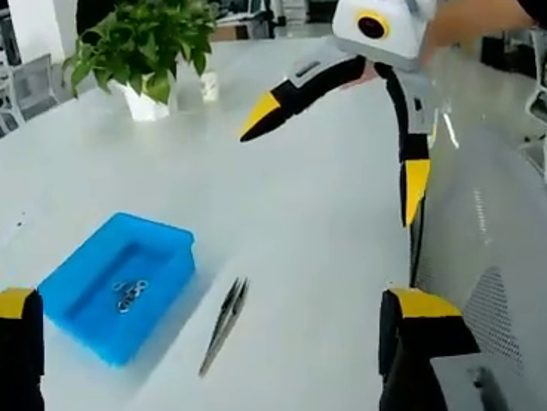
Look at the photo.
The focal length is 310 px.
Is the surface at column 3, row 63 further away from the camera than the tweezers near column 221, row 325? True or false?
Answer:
True.
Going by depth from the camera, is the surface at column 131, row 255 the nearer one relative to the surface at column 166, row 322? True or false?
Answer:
False.
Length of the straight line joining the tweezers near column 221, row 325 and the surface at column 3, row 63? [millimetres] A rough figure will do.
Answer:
3751
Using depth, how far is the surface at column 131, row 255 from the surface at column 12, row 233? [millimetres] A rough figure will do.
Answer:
252
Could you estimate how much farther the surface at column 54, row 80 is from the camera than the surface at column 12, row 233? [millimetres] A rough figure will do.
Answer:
1720
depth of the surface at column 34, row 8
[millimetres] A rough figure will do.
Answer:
2044
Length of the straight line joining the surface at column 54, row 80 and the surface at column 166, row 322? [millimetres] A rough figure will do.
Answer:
2831
